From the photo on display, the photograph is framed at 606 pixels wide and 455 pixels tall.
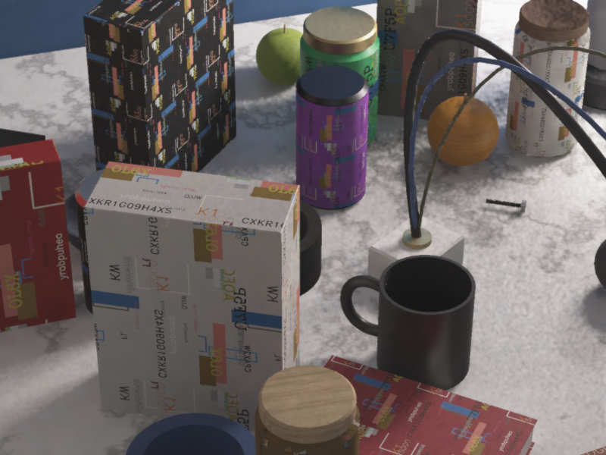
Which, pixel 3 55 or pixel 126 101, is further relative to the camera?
pixel 3 55

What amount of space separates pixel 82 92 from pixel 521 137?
1.488 ft

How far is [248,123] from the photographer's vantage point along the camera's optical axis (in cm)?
170.5

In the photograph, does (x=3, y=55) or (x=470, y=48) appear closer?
(x=470, y=48)

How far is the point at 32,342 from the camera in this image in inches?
56.50

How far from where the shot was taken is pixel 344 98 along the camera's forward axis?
151.6 centimetres

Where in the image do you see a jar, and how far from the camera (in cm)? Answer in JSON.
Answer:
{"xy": [553, 67], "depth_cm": 158.9}

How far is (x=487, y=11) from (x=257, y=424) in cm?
83.6

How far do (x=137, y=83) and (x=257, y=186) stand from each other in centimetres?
26.9

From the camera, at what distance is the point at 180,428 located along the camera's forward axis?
4.218 ft

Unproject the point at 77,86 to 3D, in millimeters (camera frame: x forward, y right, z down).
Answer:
(1762, -234, -146)

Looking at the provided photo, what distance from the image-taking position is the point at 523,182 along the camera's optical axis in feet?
5.33

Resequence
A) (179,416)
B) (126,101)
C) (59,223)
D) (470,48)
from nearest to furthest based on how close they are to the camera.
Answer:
(179,416), (59,223), (126,101), (470,48)

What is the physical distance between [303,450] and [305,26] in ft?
1.85

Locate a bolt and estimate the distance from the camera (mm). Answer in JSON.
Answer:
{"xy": [508, 204], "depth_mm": 1584}

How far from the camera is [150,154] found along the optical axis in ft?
5.05

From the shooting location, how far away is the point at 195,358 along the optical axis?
131.5 cm

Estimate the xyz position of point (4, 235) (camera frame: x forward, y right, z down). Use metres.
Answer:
(1.388, -0.243, 0.006)

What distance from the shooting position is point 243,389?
1.32 metres
